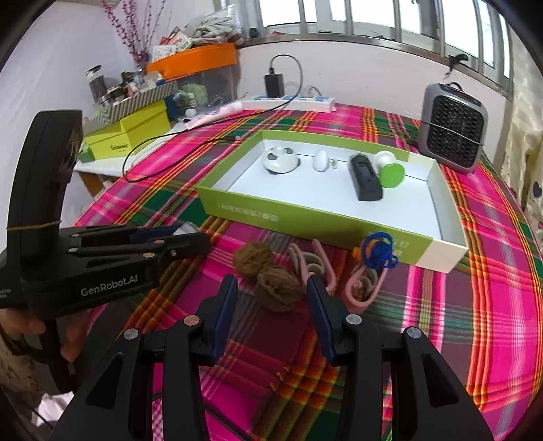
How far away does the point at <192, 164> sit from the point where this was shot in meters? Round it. 0.30 metres
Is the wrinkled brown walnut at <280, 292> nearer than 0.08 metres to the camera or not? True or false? False
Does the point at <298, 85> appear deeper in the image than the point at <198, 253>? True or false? True
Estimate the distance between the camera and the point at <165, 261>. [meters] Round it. 0.12 metres
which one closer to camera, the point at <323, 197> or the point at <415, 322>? The point at <415, 322>
